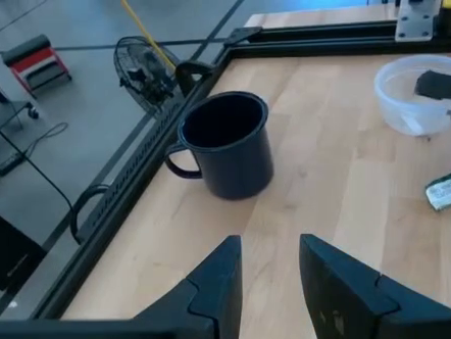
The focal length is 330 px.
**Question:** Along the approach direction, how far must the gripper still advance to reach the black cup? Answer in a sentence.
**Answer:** In the pointing direction, the distance still to close between the jaws and the black cup is 31.1cm.

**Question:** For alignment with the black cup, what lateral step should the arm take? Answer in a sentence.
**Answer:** The horizontal offset in the image from the tool tip to the black cup is 3.1cm to the left.

